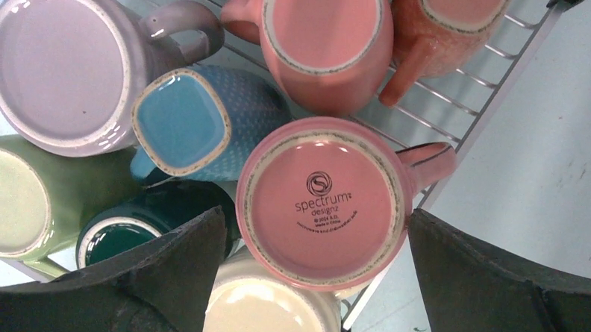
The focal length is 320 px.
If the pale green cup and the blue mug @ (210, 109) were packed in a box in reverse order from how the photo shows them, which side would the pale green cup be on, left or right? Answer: right
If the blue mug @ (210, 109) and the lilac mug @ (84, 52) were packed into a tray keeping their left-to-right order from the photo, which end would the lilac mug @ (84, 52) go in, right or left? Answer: left
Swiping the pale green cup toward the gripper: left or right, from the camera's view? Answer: right
